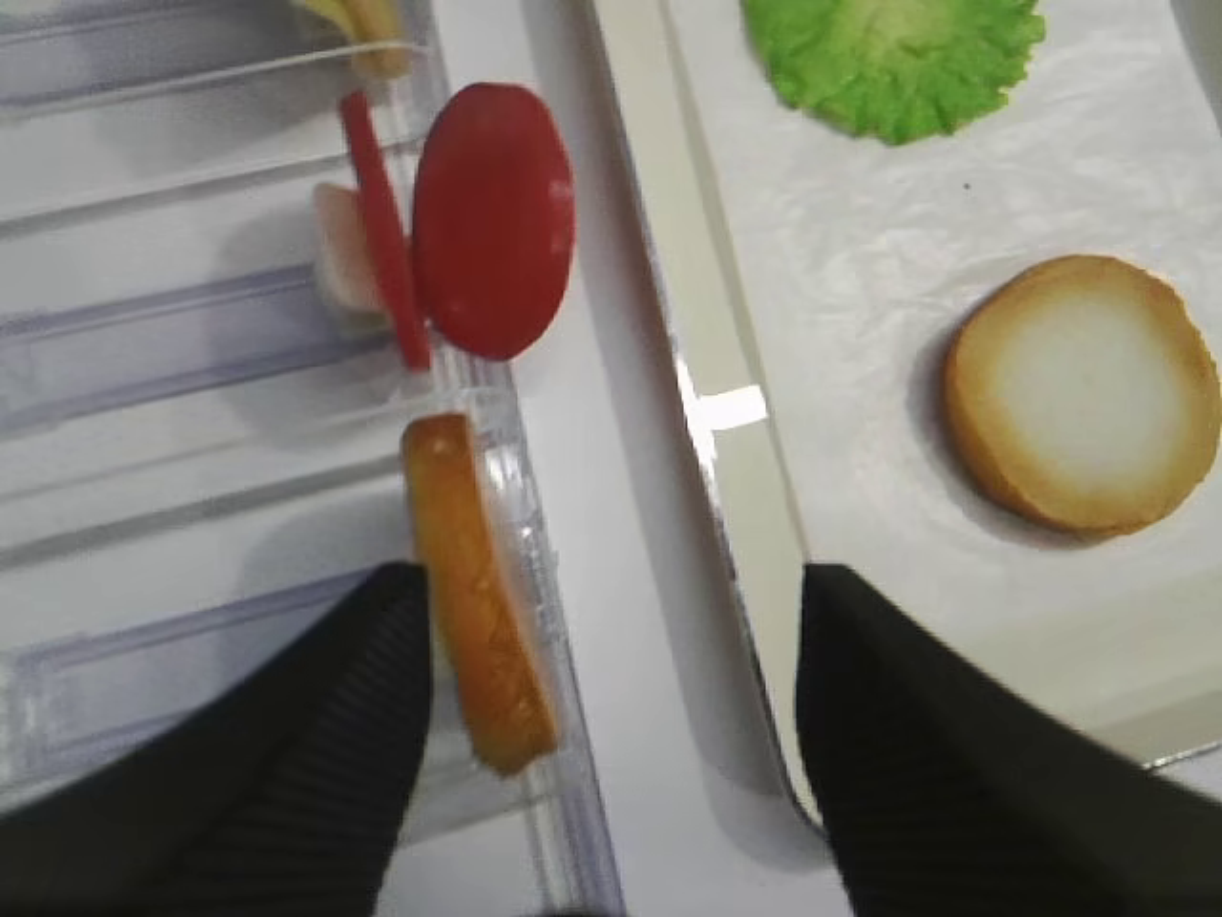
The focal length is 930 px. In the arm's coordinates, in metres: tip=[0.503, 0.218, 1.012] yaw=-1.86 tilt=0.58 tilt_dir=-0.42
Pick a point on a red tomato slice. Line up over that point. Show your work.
Red tomato slice: at (493, 224)
Where the gripper would land: (563, 616)
Error right in the picture ≈ -0.022 m
Error up in the picture ≈ 0.115 m
Picture right, in the arm's axes = (cos(yaw), sin(yaw)) = (cos(-1.86), sin(-1.86)) = (-0.285, -0.958)
Picture up, in the arm's axes = (-sin(yaw), cos(yaw)) = (0.958, -0.285)
Move = error right * picture right + error up * picture up = -0.022 * (-0.285, -0.958) + 0.115 * (0.958, -0.285) = (0.116, -0.012) m
New position = tip + move = (0.503, 0.218) + (0.116, -0.012) = (0.619, 0.206) m
Length of the move = sqrt(0.116^2 + (-0.012)^2) = 0.117 m
Lined up already (within 0.02 m)? 0.117 >= 0.02, so no
